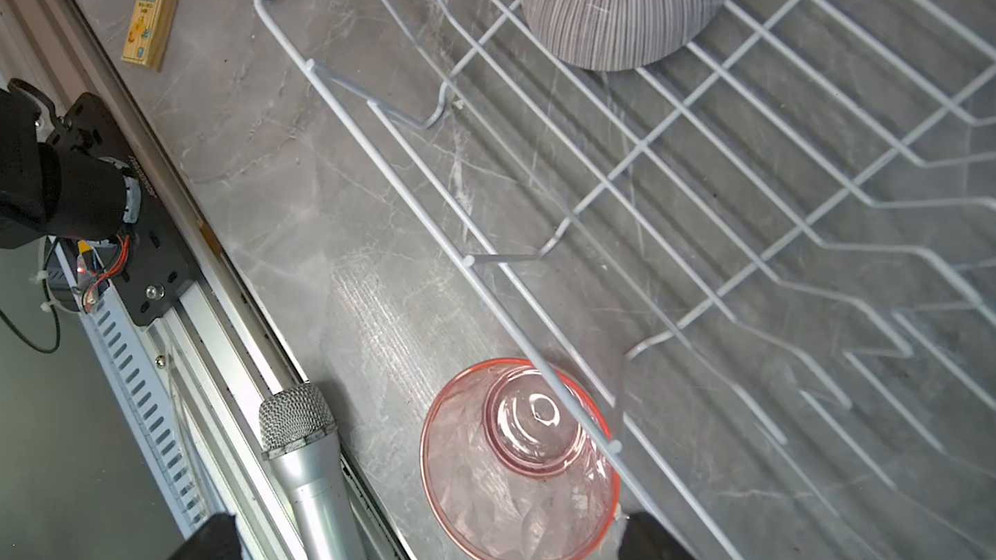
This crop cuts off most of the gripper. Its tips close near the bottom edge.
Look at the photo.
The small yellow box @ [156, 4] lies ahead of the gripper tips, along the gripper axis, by 37 centimeters.
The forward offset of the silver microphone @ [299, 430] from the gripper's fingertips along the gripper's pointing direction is 15 centimeters.
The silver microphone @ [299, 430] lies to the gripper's left.
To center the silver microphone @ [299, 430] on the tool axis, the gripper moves 8 centimeters to the left and 12 centimeters down.
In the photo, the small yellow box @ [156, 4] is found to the left of the gripper.
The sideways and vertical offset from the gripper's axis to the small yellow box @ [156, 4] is 23 centimeters to the left and 10 centimeters up.
